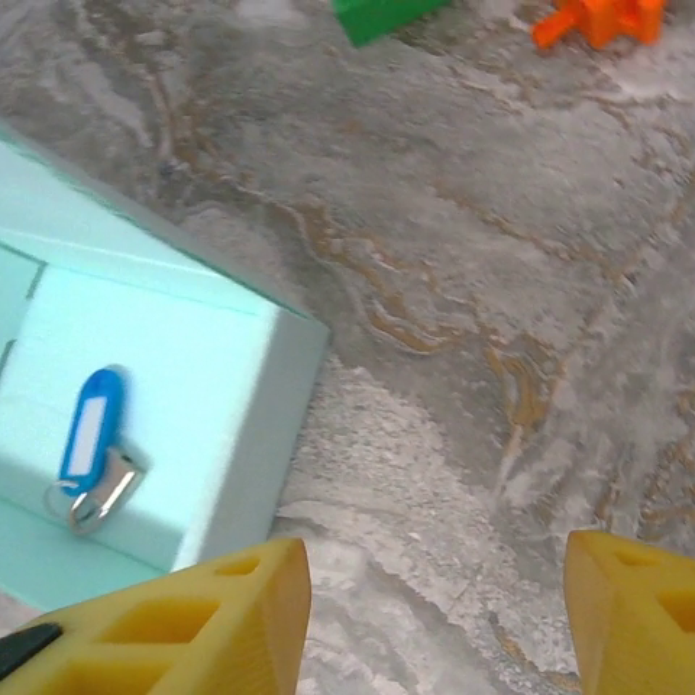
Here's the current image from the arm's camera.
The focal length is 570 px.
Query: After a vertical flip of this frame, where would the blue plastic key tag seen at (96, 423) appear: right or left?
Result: left
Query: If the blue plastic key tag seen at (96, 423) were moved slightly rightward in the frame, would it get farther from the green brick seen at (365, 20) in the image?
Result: no
